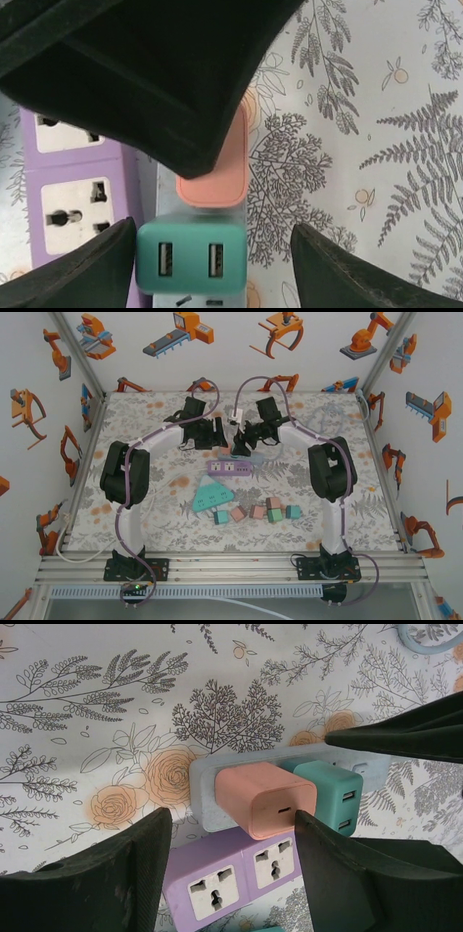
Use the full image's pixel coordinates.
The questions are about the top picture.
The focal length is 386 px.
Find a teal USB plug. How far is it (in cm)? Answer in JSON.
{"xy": [192, 259], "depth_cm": 13.7}
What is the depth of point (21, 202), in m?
0.215
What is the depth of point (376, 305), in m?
0.072
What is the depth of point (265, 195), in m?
0.213
